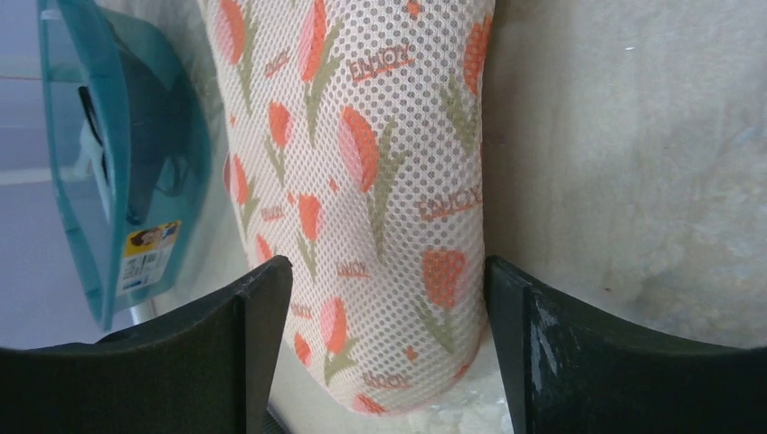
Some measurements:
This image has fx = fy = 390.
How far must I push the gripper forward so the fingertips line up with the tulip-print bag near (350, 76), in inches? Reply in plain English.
Depth-wise, along the approach, the tulip-print bag near (350, 76) lies in front of the fingers by 1.5 inches.

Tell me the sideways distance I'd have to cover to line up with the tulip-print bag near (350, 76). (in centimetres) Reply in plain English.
The left/right displacement of the tulip-print bag near (350, 76) relative to the tool tip is 1.2 centimetres left.

